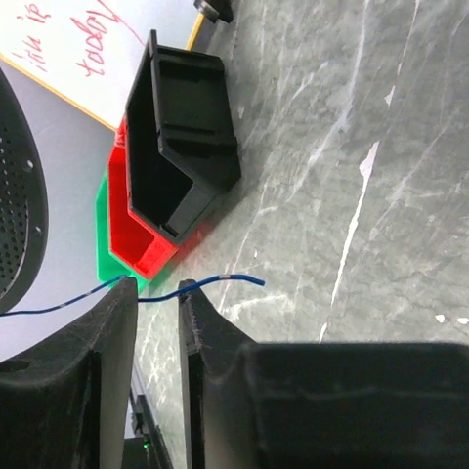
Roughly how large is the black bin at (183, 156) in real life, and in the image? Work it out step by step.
Real size ~ 18.5 cm
Edges: (178, 49), (187, 236)
Size in the image = sqrt((187 - 178)**2 + (236 - 49)**2) = 187 px
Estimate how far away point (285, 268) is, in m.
0.314
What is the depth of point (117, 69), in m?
0.543
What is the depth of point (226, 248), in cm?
41.3
